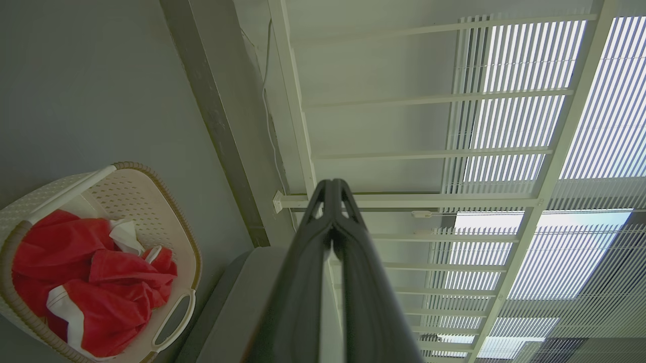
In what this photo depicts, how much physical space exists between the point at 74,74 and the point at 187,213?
373mm

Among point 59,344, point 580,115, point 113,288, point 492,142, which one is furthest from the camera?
point 492,142

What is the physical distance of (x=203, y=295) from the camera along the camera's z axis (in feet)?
2.180

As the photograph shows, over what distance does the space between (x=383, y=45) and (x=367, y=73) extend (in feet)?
0.371

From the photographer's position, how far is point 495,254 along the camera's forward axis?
1.092 metres

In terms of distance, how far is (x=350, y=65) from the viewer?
0.936 meters

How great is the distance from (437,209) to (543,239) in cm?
54.8

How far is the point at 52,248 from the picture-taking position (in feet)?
1.041

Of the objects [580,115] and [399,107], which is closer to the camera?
[580,115]

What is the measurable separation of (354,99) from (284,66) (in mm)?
359

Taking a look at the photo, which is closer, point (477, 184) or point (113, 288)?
point (113, 288)

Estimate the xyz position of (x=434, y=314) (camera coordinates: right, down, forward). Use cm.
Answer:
(62.0, 77.2, 132.7)

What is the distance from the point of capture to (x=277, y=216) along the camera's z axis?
41.97 inches

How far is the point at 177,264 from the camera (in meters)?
0.477

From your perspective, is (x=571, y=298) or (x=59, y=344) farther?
(x=571, y=298)

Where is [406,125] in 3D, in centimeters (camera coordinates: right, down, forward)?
(35.3, -20.0, 102.6)

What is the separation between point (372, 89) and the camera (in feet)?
3.198

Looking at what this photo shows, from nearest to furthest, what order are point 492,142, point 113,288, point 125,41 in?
point 113,288, point 125,41, point 492,142

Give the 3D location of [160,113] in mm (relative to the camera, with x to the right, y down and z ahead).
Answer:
(-376, -141, 567)

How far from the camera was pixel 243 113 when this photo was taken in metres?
0.801

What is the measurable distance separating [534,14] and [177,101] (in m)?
1.077

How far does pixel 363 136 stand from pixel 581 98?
0.697 meters

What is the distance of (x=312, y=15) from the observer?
849mm
